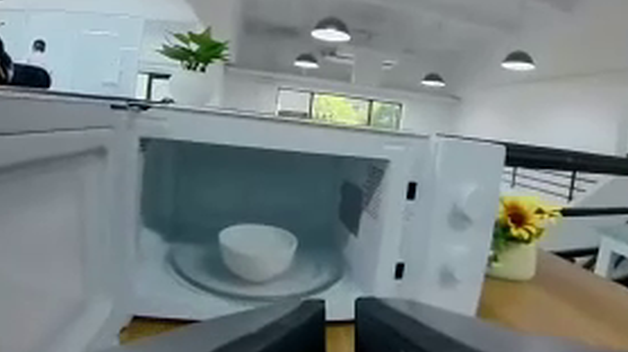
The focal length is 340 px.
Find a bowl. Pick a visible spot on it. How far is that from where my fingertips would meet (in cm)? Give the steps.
Where the fingertips would meet: pixel (361, 294), depth ~ 11.0 cm
Bowl: pixel (258, 249), depth ~ 40.4 cm
Forward = object depth - fingertip depth = 40.4 - 11.0 = 29.4 cm
Right of the fingertips ~ -10.6 cm
Down from the fingertips ~ 8.4 cm
Distance = sqrt(forward**2 + right**2 + down**2) = sqrt(29.4**2 + (-10.6)**2 + 8.4**2) = 32.4 cm
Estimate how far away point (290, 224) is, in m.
0.597
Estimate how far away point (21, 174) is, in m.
0.164
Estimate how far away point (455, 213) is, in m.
0.386
